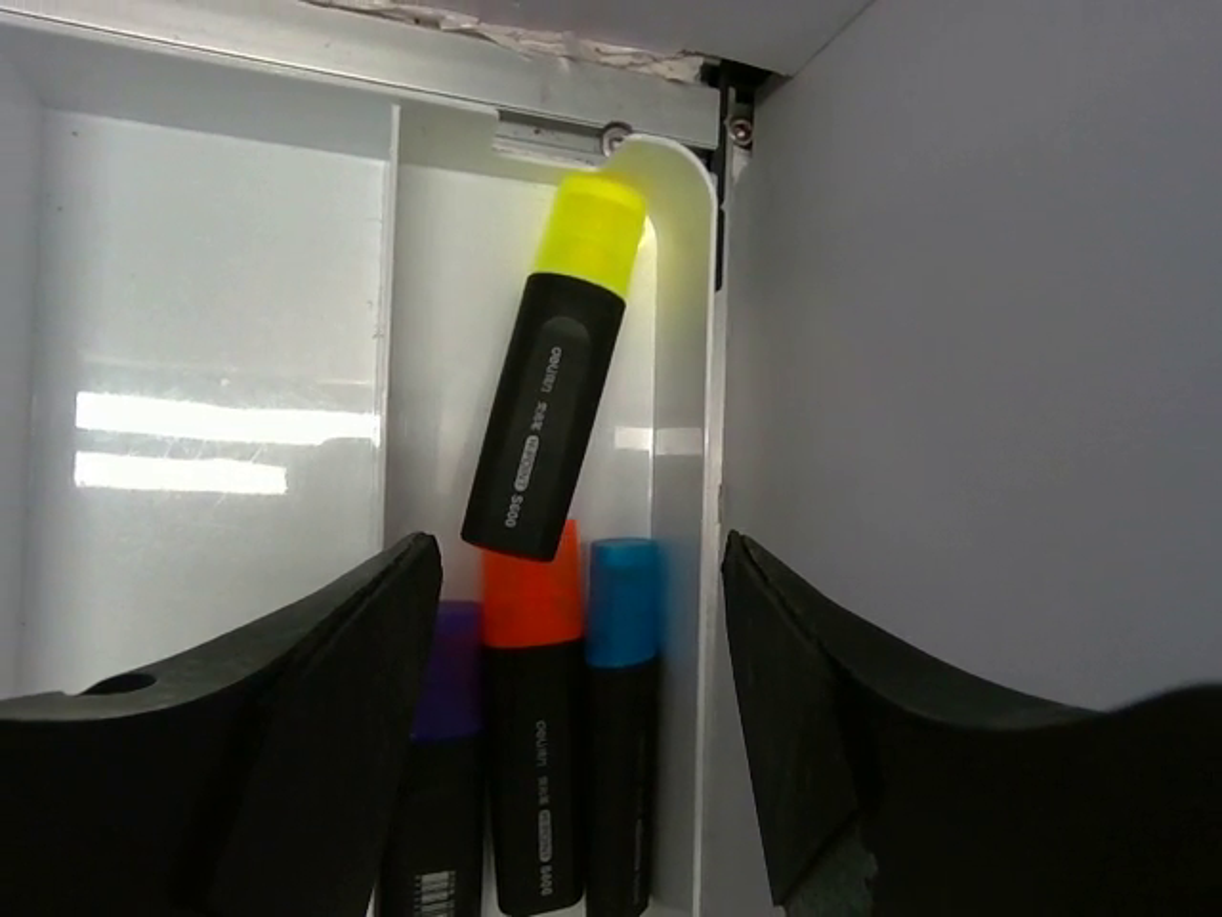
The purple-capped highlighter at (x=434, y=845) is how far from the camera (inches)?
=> 7.4
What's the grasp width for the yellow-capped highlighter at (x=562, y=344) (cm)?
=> 2.5
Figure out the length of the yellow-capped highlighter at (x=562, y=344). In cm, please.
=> 10.4
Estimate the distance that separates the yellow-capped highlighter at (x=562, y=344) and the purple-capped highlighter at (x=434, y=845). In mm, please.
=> 131
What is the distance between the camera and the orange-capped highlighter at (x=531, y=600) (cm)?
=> 19.5
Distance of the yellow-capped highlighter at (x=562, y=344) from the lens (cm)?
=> 18.8
